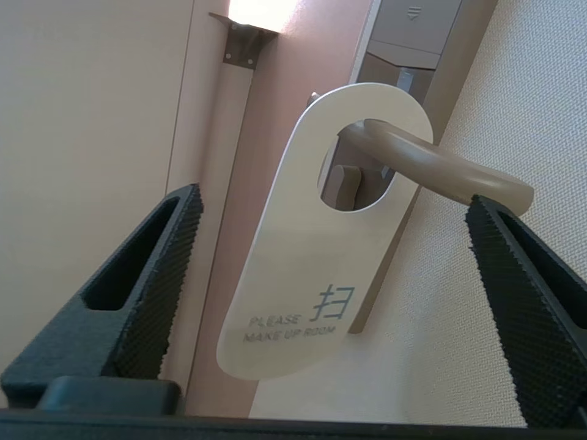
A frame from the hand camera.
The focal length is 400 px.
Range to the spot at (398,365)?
It's 23.8 centimeters away.
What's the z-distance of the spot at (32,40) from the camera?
About 43.3 centimeters from the camera.
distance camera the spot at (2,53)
The camera is 42.6 centimeters from the spot at (2,53).
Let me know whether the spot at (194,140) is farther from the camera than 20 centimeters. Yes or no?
Yes.
